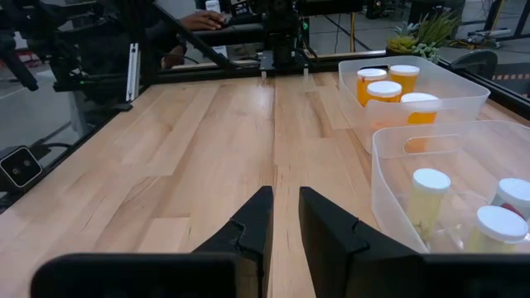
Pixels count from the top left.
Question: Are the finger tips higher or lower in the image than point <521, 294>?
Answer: Higher

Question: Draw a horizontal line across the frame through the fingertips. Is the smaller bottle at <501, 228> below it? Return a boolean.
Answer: True

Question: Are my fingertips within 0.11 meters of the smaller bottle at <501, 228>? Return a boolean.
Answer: False

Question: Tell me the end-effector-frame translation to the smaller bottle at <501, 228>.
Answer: Right 0.141 meters, down 0.050 meters, forward 0.045 meters

